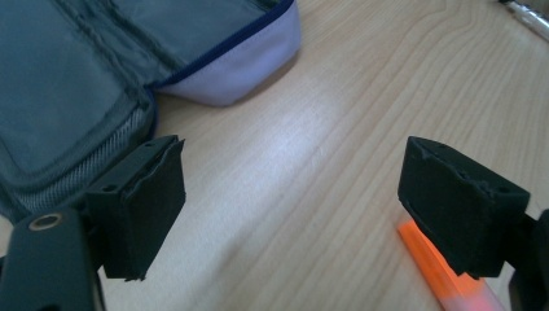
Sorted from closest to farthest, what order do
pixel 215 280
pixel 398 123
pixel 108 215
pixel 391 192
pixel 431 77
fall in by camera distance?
pixel 108 215, pixel 215 280, pixel 391 192, pixel 398 123, pixel 431 77

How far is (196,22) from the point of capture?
193 mm

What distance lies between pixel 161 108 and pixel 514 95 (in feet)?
0.858

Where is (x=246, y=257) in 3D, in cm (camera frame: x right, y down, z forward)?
(-1.5, 5.5, 15.3)

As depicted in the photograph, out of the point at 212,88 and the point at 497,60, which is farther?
the point at 497,60

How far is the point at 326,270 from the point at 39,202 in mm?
160

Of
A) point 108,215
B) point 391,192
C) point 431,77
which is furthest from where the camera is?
point 431,77

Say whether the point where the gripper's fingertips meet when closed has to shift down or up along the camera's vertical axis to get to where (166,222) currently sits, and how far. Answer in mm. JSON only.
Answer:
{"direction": "down", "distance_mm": 19}

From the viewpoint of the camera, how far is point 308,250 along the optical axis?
0.511ft

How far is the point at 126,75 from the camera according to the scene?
18.5cm

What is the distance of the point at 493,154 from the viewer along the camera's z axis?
0.187 metres

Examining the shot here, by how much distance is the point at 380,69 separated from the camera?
0.717 ft

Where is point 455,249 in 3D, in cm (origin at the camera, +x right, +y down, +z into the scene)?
(5.0, 2.6, 7.8)

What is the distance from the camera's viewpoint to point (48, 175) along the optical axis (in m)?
0.156

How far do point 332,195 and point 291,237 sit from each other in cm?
3.6

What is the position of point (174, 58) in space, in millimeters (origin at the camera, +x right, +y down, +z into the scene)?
(-67, -64, 186)

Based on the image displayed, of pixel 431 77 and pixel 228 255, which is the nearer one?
pixel 228 255

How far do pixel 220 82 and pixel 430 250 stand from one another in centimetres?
15.3

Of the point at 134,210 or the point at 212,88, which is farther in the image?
the point at 212,88

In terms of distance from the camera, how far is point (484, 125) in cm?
19.8

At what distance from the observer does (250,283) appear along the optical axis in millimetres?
148

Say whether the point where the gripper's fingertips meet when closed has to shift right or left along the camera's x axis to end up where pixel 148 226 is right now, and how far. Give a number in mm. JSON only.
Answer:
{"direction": "left", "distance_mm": 46}

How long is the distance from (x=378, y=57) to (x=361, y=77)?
27 millimetres

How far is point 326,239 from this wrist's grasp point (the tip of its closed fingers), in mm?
68

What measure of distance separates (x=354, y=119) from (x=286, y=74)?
6.1 centimetres

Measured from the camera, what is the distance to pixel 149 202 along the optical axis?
0.080 m

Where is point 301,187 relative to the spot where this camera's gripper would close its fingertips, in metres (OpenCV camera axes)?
(0.006, 0.017, 0.061)
